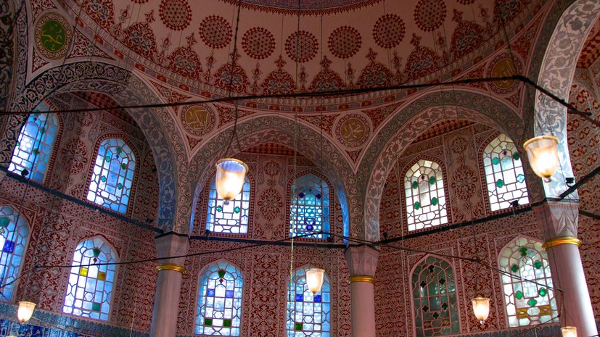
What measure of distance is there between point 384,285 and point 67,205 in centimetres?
728

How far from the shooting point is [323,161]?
38.8ft

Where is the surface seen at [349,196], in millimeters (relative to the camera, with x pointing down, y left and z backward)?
(591, -1033, -11405)

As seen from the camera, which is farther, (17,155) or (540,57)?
(17,155)

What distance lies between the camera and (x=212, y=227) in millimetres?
13181

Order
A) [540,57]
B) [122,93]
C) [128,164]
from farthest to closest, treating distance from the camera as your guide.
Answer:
[128,164], [122,93], [540,57]

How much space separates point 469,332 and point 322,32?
7.12m

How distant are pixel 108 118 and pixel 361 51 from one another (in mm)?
6081

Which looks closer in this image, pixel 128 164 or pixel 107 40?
pixel 107 40

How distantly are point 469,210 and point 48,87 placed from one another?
903cm

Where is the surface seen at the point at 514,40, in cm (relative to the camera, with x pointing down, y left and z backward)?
(-229, -383, -967)

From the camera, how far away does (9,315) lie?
9.85 metres

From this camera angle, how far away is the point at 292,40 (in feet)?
39.8

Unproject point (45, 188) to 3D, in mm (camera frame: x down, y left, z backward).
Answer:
(398, 5186, -10993)

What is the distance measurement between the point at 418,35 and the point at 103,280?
852cm

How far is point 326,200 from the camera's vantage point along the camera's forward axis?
13.8 m

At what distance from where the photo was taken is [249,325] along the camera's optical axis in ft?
40.3

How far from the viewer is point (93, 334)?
430 inches

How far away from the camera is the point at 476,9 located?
1044cm

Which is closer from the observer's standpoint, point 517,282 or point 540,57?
point 540,57

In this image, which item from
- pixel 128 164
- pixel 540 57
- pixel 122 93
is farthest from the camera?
pixel 128 164

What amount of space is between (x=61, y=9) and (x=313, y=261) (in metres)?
7.71

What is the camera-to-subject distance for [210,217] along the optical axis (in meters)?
13.3
